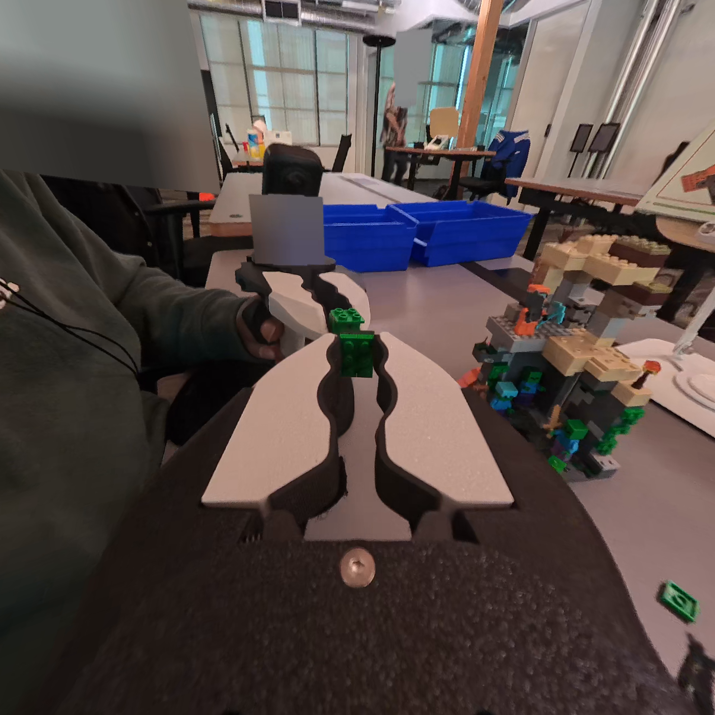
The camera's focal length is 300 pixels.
Prompt: Which of the two, the spot at (147, 371) or the spot at (592, 31), is further from the camera?
Response: spot at (592, 31)

Prompt: Which of the two, the spot at (531, 183) or the spot at (308, 483), is further from the camera?
Response: spot at (531, 183)

Prompt: Which of the two, the spot at (410, 337) or the spot at (669, 93), is further from the camera?
Response: spot at (669, 93)

Prompt: Give me the depth of the spot at (393, 538). In metres, please.
Response: 0.220

